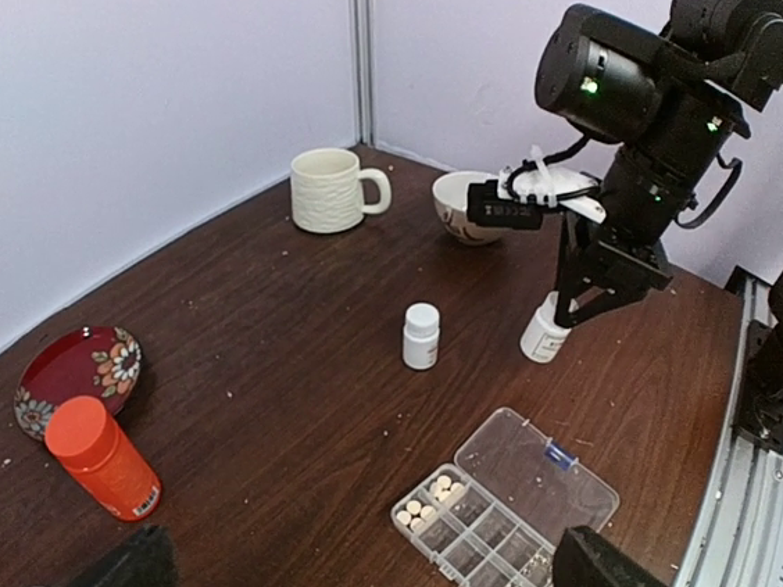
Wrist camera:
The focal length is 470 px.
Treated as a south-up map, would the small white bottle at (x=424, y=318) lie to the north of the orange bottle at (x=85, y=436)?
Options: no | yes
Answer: no
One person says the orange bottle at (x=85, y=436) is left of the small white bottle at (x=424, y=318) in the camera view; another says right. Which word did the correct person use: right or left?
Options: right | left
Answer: left
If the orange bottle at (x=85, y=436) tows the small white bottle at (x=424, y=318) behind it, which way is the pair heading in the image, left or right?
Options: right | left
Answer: left
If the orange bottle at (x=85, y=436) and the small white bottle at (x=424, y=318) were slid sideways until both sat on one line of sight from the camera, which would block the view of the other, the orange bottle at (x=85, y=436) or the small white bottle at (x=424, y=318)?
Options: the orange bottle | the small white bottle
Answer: the orange bottle
